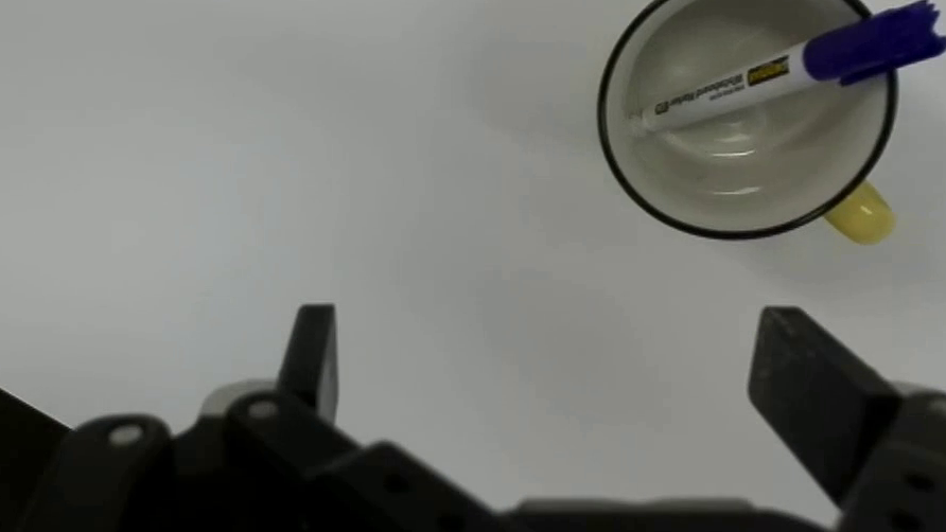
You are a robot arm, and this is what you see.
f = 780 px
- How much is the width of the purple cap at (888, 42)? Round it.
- Looks like 2 cm.
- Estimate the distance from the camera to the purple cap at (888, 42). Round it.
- That's 24 cm.
